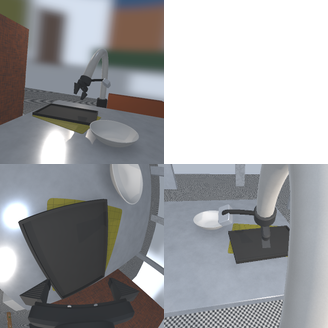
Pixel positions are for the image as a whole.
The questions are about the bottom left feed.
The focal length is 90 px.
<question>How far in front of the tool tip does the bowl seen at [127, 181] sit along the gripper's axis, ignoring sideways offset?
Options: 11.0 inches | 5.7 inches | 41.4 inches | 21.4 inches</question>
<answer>5.7 inches</answer>
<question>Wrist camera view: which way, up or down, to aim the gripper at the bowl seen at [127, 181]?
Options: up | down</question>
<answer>up</answer>
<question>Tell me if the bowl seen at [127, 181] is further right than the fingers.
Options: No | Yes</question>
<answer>Yes</answer>
